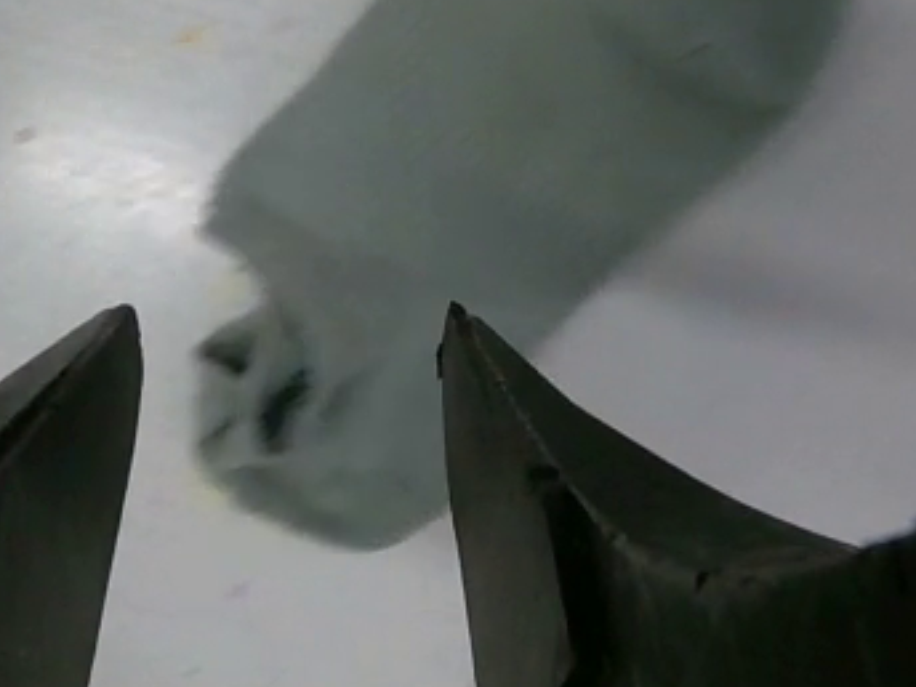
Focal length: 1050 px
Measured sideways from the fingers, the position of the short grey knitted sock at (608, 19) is 58 millimeters right.
